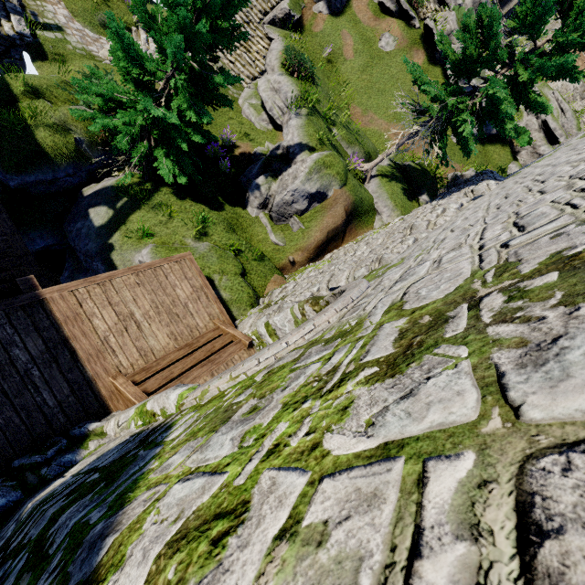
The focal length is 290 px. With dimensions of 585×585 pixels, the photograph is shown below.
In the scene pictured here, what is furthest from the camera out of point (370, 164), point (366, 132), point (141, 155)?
point (366, 132)

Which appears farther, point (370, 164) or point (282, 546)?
point (370, 164)

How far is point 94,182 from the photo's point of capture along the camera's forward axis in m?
10.2

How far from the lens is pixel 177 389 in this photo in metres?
3.41

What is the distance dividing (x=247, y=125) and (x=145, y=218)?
691 cm

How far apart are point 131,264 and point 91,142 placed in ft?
15.1

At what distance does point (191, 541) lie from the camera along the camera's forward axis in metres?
0.87

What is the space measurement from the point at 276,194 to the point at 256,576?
415 inches

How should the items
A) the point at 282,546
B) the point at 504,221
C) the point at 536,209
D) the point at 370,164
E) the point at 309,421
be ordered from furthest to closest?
1. the point at 370,164
2. the point at 504,221
3. the point at 536,209
4. the point at 309,421
5. the point at 282,546

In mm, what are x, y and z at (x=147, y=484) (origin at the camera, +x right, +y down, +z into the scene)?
(-769, 1021, 1552)

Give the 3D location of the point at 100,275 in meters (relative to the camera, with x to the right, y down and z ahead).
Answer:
(-3.83, -0.34, 5.83)

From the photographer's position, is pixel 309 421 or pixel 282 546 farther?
pixel 309 421

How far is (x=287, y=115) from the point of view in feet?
40.2

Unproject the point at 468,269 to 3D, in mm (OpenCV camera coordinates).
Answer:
(1210, -160, 2012)

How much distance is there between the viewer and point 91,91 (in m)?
8.38

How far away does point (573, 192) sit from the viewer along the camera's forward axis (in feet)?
7.98

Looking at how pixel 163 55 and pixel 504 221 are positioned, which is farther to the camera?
pixel 163 55

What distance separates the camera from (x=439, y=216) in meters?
8.80

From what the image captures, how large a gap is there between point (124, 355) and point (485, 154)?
24365 millimetres

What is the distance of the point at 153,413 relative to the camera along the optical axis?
352cm

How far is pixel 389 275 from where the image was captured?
13.3 ft

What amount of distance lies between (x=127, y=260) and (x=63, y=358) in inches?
181

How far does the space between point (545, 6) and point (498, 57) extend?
1.49 m
